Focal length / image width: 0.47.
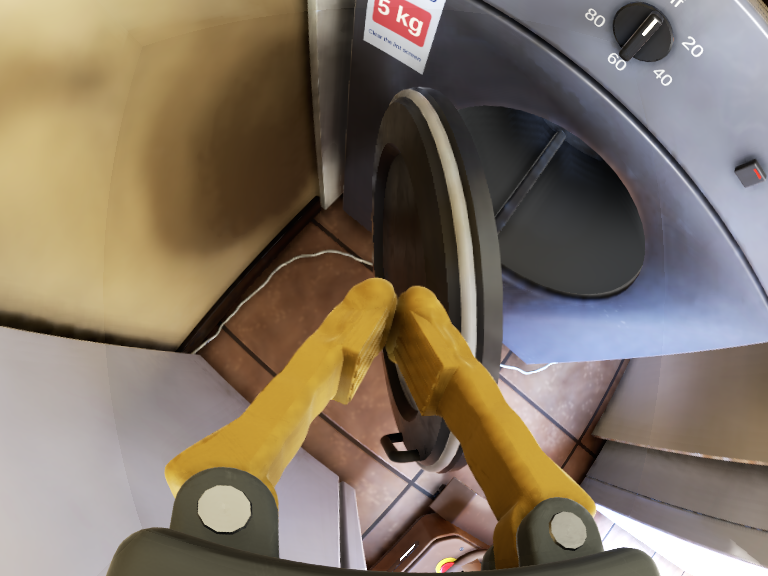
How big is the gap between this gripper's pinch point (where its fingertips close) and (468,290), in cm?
7.3

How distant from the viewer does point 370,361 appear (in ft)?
0.386

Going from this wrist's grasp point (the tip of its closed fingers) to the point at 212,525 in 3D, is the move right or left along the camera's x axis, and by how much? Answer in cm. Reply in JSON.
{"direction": "left", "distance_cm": 2.9}

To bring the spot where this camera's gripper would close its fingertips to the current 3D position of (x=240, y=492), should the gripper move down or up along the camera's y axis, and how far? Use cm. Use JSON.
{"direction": "down", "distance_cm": 2.4}

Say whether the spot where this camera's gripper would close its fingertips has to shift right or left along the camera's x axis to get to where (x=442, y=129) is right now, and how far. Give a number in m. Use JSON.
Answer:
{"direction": "right", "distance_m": 0.036}

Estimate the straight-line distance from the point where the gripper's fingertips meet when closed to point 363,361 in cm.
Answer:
3.7

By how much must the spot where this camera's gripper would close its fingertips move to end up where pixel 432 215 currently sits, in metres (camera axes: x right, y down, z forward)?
(0.028, -0.055, 0.085)

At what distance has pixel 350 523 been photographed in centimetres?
49.4

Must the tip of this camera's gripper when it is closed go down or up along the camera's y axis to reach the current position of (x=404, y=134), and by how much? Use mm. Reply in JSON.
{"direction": "up", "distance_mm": 135}

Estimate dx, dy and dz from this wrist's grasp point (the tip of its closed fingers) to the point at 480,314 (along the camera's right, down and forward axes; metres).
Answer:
(0.051, 0.005, 0.059)

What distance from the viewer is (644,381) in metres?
0.766

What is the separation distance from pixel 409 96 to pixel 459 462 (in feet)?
0.978

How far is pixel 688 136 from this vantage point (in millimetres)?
184

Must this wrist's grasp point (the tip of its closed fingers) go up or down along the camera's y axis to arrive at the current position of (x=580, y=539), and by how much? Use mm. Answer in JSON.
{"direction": "down", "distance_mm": 40}

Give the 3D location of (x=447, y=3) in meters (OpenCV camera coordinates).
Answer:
(0.056, -0.251, 0.242)

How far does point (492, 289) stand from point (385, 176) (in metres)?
0.287

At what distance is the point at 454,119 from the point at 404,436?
325mm

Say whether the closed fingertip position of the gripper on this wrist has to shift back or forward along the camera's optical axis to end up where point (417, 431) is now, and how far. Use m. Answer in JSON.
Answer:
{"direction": "forward", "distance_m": 0.170}

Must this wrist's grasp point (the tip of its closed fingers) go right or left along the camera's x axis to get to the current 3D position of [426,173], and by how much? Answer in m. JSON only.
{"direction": "right", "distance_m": 0.025}

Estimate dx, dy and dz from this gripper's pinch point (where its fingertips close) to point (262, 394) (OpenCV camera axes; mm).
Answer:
(-29, 14, -62)
